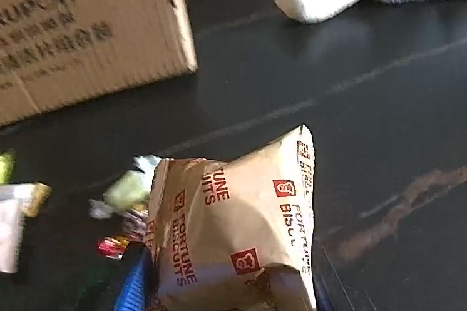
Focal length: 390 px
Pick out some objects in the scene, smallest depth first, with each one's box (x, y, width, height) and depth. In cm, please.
- small wrapped candy: [98, 236, 32, 24], 19.3 cm
- small wrapped candy: [103, 156, 57, 57], 20.9 cm
- small wrapped candy: [89, 199, 24, 21], 21.0 cm

